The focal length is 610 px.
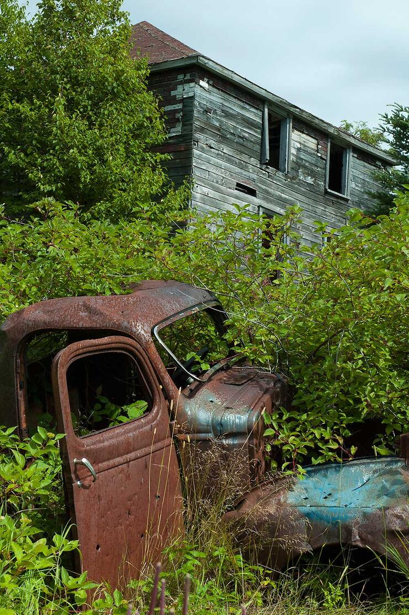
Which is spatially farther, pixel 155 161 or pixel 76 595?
pixel 155 161

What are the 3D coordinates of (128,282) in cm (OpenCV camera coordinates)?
(-66, -22, 534)

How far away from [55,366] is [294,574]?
74.8 inches

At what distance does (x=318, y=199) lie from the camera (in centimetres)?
1850

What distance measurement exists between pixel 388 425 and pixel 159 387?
161cm

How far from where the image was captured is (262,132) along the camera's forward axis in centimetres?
1653

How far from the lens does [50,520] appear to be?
3.51 meters

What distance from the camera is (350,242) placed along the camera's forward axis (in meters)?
4.80

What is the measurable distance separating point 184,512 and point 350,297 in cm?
202

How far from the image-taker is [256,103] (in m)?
16.4

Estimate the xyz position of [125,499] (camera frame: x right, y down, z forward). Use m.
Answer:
(-0.42, 1.02, 3.26)

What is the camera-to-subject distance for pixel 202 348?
4871 millimetres

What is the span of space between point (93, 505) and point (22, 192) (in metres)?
11.2

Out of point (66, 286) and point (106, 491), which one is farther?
point (66, 286)

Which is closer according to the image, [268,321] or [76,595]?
[76,595]

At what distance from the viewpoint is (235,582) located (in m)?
3.45

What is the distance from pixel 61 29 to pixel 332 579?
12977mm

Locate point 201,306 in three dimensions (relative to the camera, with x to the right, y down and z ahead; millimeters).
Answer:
(-23, -8, 4531)

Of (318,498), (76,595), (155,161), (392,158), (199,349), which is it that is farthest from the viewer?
(392,158)

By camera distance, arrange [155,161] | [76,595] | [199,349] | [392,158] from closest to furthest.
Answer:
[76,595] → [199,349] → [155,161] → [392,158]

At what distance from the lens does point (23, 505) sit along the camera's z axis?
334 centimetres

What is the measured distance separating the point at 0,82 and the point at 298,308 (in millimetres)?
10975

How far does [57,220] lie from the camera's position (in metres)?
5.75
